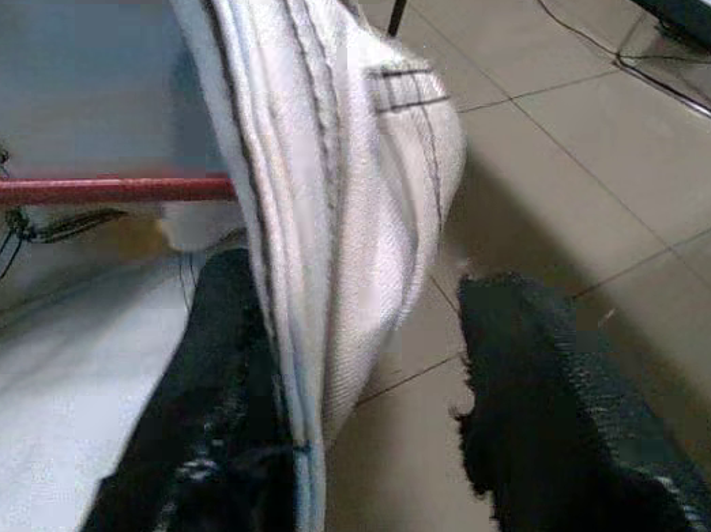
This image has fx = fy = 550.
I'm trying to tell which is farther from the camera, pixel (680, 229) or pixel (294, 506). Pixel (680, 229)
How far apart, point to point, are pixel (575, 389) and pixel (307, 514) in cm? 3.5cm
In this image, is pixel (564, 380) over 3.6cm away from the camera? Reply YES or NO. YES
please estimate depth for pixel (307, 514)
[cm] 6.7cm
